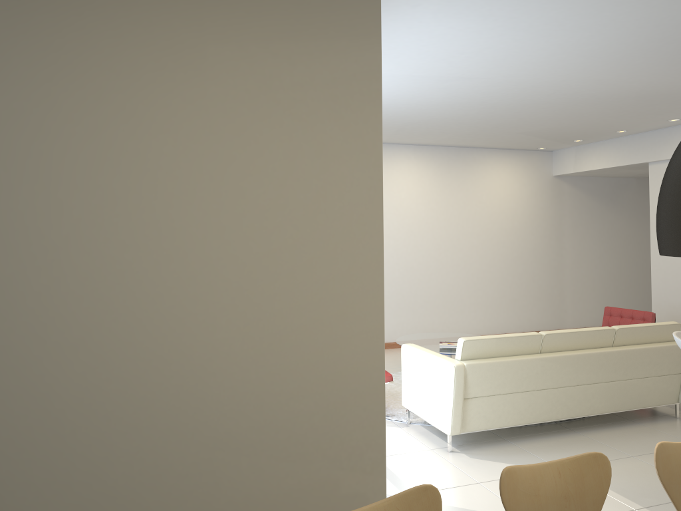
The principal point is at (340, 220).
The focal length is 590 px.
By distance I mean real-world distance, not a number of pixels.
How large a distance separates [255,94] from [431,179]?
279 inches

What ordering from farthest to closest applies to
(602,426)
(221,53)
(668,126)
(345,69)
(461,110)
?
1. (668,126)
2. (461,110)
3. (602,426)
4. (345,69)
5. (221,53)

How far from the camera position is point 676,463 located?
2439 mm

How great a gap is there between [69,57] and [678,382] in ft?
18.7

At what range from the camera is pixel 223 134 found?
2.55 meters

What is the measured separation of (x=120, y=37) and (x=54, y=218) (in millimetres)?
781

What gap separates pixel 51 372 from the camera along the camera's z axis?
230 cm

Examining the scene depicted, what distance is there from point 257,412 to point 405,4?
2.55m

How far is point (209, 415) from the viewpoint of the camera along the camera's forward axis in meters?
2.50

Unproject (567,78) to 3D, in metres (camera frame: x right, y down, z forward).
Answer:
(2.10, -1.32, 5.44)

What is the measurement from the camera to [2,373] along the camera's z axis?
2.25 metres

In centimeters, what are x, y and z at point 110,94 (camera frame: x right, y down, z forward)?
(-94, -52, 240)

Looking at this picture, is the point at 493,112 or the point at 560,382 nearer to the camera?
the point at 560,382

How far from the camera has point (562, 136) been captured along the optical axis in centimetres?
874

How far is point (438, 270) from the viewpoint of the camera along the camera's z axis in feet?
31.0

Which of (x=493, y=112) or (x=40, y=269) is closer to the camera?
(x=40, y=269)

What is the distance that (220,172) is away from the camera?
2.54 m

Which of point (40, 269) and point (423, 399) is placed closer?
point (40, 269)

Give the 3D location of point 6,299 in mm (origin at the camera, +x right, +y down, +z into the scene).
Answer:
(-1278, 300, 2257)

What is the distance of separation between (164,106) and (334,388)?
145 cm

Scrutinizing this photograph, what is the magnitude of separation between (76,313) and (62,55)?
1.03 meters

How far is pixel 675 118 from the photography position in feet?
24.2

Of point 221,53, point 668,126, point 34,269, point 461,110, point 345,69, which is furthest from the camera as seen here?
point 668,126
